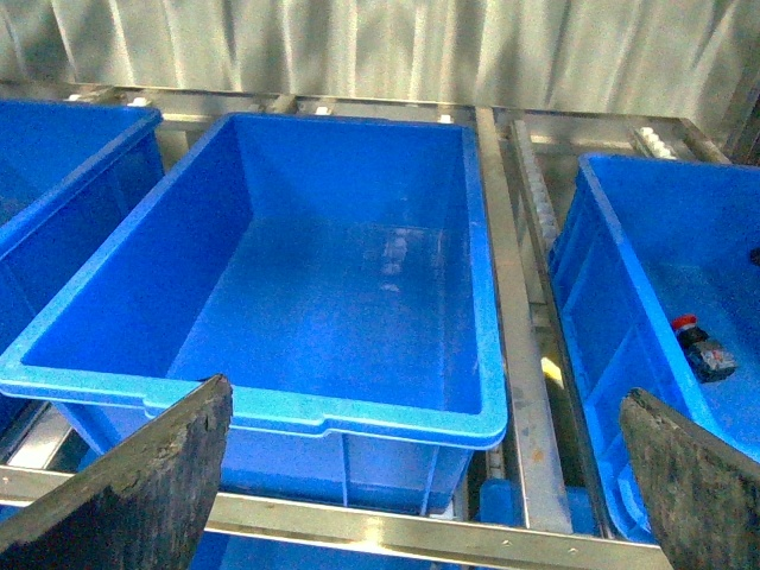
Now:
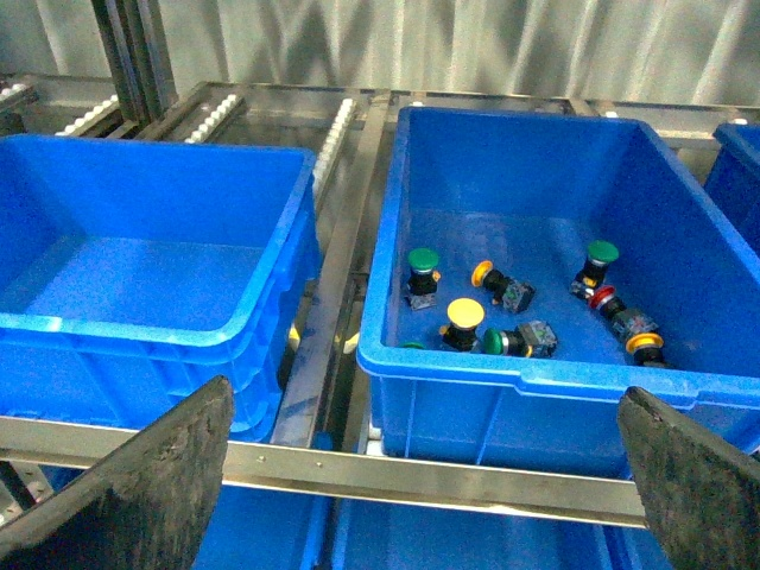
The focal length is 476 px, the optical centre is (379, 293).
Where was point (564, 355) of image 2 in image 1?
hidden
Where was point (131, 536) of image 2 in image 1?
on the gripper
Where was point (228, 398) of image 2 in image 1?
on the gripper
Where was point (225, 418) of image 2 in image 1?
on the gripper
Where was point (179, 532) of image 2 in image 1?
on the gripper
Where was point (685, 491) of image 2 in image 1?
on the gripper
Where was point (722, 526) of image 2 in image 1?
on the gripper
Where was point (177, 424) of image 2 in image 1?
on the gripper
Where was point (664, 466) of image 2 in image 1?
on the gripper
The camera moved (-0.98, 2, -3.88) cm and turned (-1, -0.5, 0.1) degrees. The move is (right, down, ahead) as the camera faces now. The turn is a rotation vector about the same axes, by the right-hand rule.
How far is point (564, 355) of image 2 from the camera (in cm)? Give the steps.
Same point in image 1: hidden, so can't triangulate
Depth by eye ≈ 55.1 cm
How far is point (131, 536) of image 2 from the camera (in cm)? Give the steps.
Same point in image 1: it moves with the camera, so can't triangulate
Depth by eye ≈ 6.7 cm
